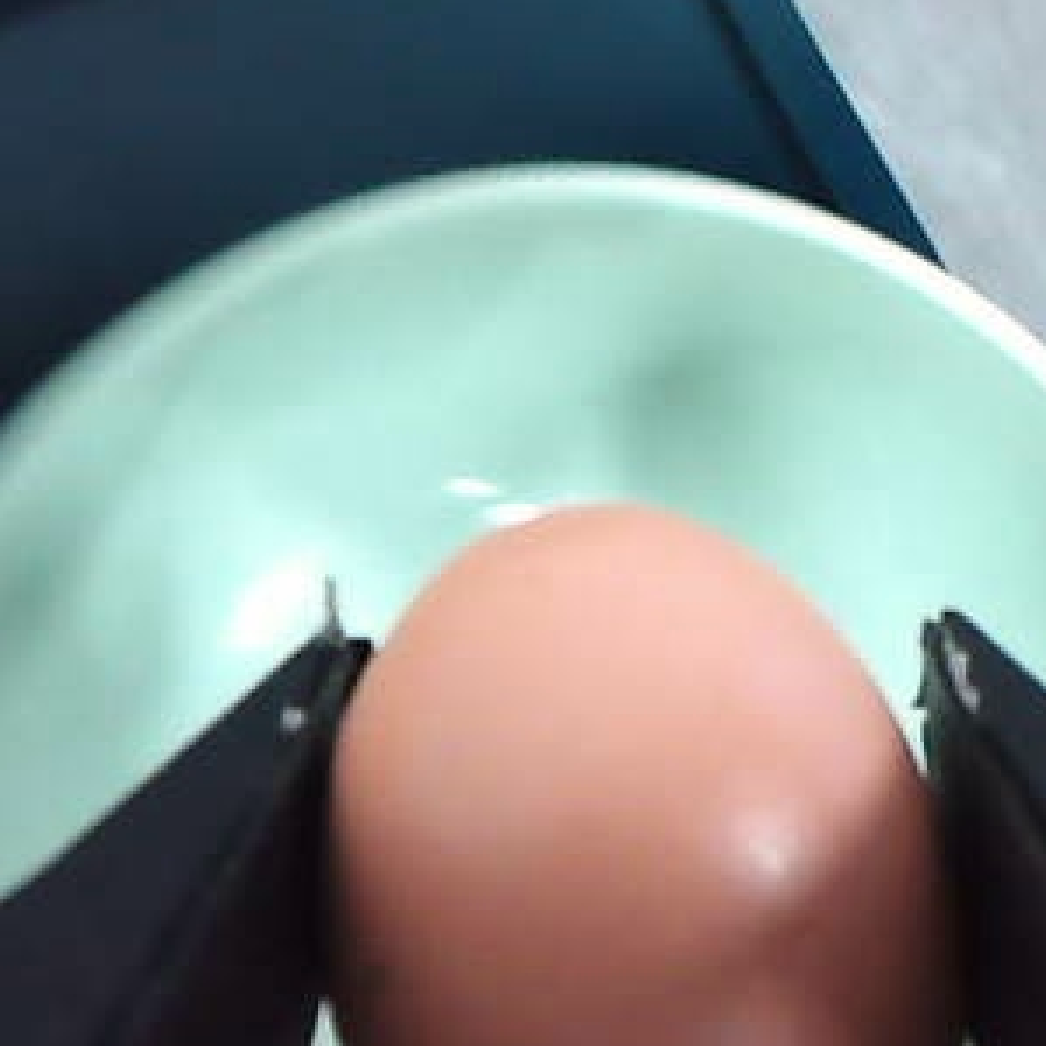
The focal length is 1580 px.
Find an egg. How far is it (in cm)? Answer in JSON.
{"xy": [645, 897], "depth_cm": 9.7}
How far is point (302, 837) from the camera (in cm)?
10.6
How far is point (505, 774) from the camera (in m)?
0.102
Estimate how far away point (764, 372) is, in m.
0.180
